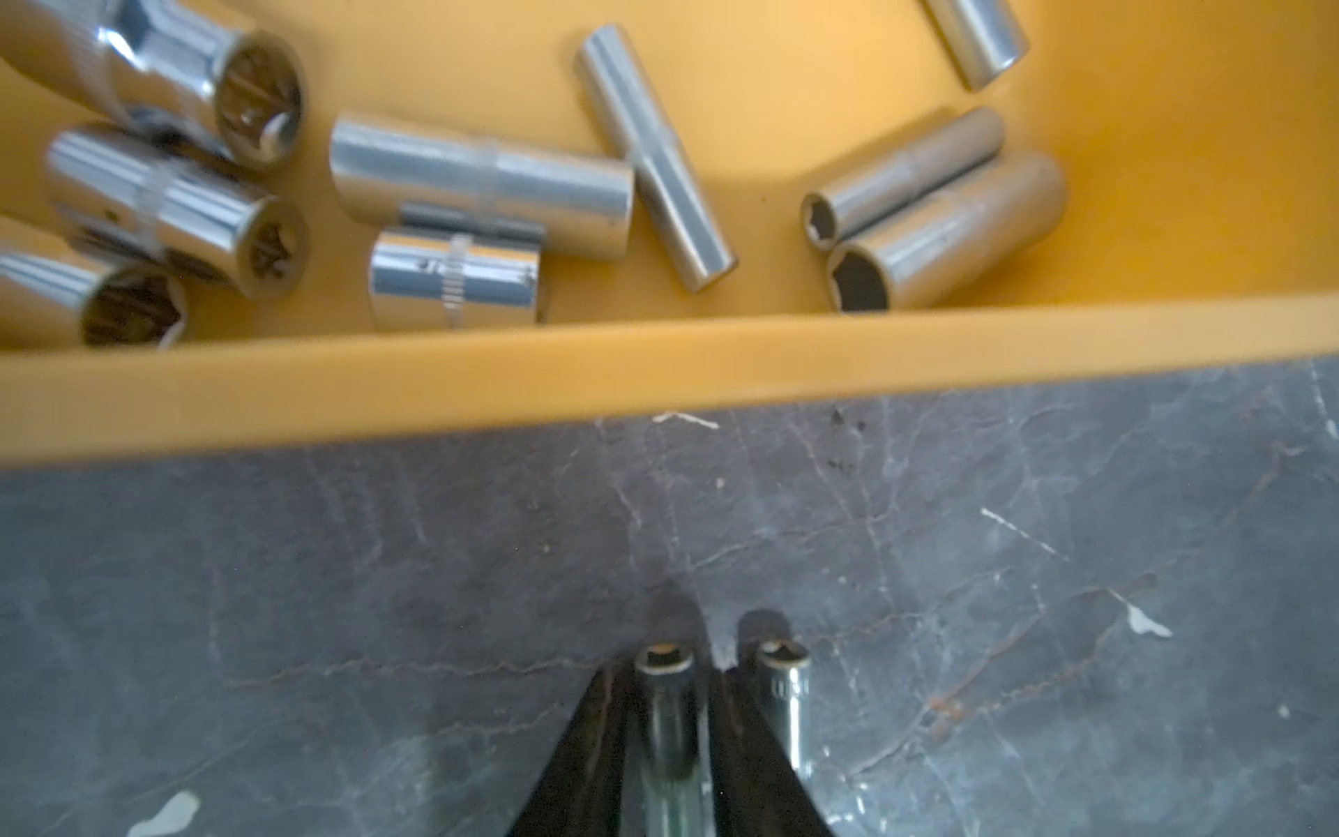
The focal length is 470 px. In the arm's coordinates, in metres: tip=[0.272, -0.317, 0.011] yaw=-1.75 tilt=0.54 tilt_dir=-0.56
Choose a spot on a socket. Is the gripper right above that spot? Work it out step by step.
Socket: pixel (667, 713)
Where the gripper would land: (665, 688)
Offset right in the picture ≈ 0.000 m
Offset up in the picture ≈ -0.002 m
Picture right, in the arm's axes = (cos(yaw), sin(yaw)) = (cos(-1.75), sin(-1.75)) = (-0.178, -0.984)
Picture up, in the arm's axes = (-sin(yaw), cos(yaw)) = (0.984, -0.178)
Move = offset right * picture right + offset up * picture up = 0.000 * (-0.178, -0.984) + (-0.002) * (0.984, -0.178) = (-0.002, 0.000) m
Target = tip + move = (0.272, -0.317) + (-0.002, 0.000) = (0.270, -0.317) m
Distance to move = sqrt((-0.002)^2 + 0.000^2) = 0.002 m
Lined up (within 0.02 m)? 0.002 < 0.02, so yes
